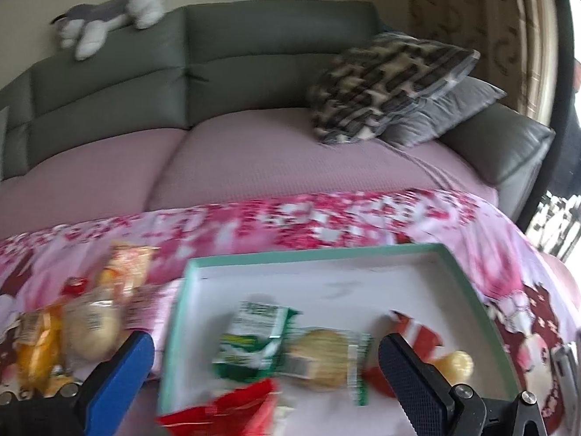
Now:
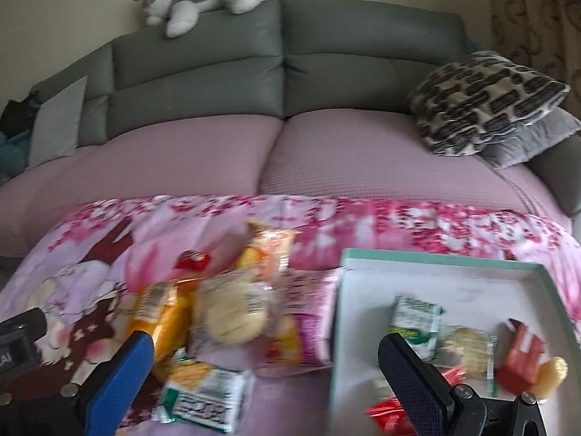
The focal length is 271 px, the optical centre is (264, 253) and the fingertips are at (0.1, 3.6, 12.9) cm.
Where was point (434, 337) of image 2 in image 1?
[274, 342]
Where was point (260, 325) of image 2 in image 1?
[108, 340]
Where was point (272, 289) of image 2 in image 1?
[112, 307]
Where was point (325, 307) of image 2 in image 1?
[158, 320]
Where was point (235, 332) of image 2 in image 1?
[90, 348]
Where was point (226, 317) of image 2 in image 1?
[81, 336]
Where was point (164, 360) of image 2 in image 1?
[41, 377]
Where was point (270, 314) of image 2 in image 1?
[114, 330]
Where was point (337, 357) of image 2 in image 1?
[172, 367]
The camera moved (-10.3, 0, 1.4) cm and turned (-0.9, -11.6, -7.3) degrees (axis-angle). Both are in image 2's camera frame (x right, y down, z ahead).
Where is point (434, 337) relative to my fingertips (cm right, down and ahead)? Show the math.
In image 1: (274, 342)
Lens distortion: too large to triangulate
Estimated depth ~ 18.6 cm
Right of the camera ~ 14.2 cm
Down from the camera ~ 7.0 cm
Offset = (right, down, depth) - fingertips = (14.2, 7.0, 18.6) - (0.1, 3.6, 12.9) = (14.1, 3.4, 5.7) cm
Would closing now pinch that exact spot? no
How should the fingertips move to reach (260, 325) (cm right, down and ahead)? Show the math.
In image 1: (108, 340)
Lens distortion: too large to triangulate
Estimated depth ~ 22.0 cm
Right of the camera = (x - centre x) * depth / focal length = (260 - 264) * 22.0 / 271 = -0.3 cm
Down from the camera = (y - centre y) * depth / focal length = (325 - 253) * 22.0 / 271 = 5.8 cm
Offset = (right, down, depth) - fingertips = (-0.3, 5.8, 22.0) - (0.1, 3.6, 12.9) = (-0.4, 2.2, 9.1) cm
Would closing now pinch that exact spot? no
